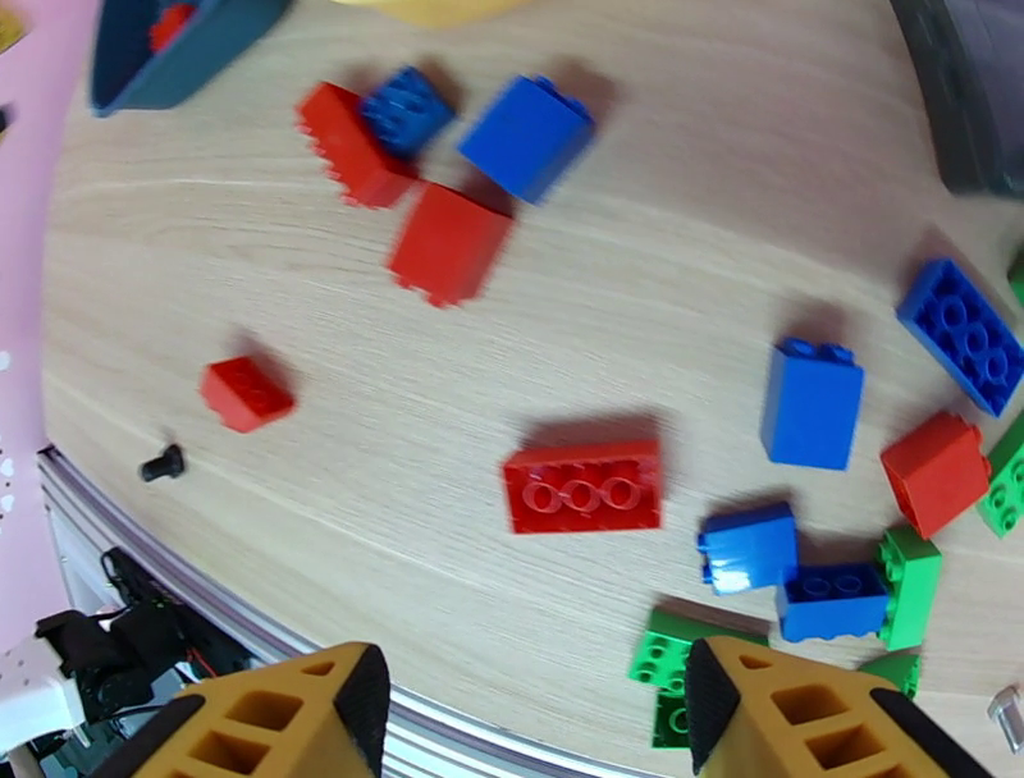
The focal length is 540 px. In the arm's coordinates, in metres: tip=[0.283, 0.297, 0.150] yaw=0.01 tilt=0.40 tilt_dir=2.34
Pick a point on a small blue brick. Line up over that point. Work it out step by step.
Small blue brick: pixel (749, 548)
Where the gripper would land: (622, 471)
Offset right in the image ≈ 0.055 m
Offset up in the image ≈ -0.032 m
Image right, in the arm's axes = (cos(yaw), sin(yaw)) = (cos(0.01), sin(0.01)) = (1.000, 0.010)
Image up, in the arm's axes = (-sin(yaw), cos(yaw)) = (-0.010, 1.000)
Move = offset right · image right + offset up · image up = 0.055 · (1.000, 0.010) + (-0.032) · (-0.010, 1.000) = (0.055, -0.031) m
New position = tip + move = (0.283, 0.297) + (0.055, -0.031) = (0.338, 0.266) m
Length of the move = √(0.055² + (-0.031)²) = 0.063 m
Already lined up (within 0.02 m)? 0.063 ≥ 0.02, so no
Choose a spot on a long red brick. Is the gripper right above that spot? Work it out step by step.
Long red brick: pixel (583, 488)
Where the gripper would land: (622, 471)
Offset right in the image ≈ -0.016 m
Offset up in the image ≈ -0.010 m
Image right, in the arm's axes = (cos(yaw), sin(yaw)) = (cos(0.01), sin(0.01)) = (1.000, 0.010)
Image up, in the arm's axes = (-sin(yaw), cos(yaw)) = (-0.010, 1.000)
Move = offset right · image right + offset up · image up = -0.016 · (1.000, 0.010) + (-0.010) · (-0.010, 1.000) = (-0.016, -0.010) m
New position = tip + move = (0.283, 0.297) + (-0.016, -0.010) = (0.267, 0.287) m
Length of the move = √((-0.016)² + (-0.010)²) = 0.019 m
Lined up (within 0.02 m)? 0.019 < 0.02, so yes
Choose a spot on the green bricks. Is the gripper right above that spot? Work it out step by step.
Green bricks: pixel (909, 584)
Where the gripper would land: (622, 471)
Offset right in the image ≈ 0.129 m
Offset up in the image ≈ -0.041 m
Image right, in the arm's axes = (cos(yaw), sin(yaw)) = (cos(0.01), sin(0.01)) = (1.000, 0.010)
Image up, in the arm's axes = (-sin(yaw), cos(yaw)) = (-0.010, 1.000)
Move = offset right · image right + offset up · image up = 0.129 · (1.000, 0.010) + (-0.041) · (-0.010, 1.000) = (0.129, -0.040) m
New position = tip + move = (0.283, 0.297) + (0.129, -0.040) = (0.412, 0.257) m
Length of the move = √(0.129² + (-0.040)²) = 0.135 m
Lined up (within 0.02 m)? 0.135 ≥ 0.02, so no
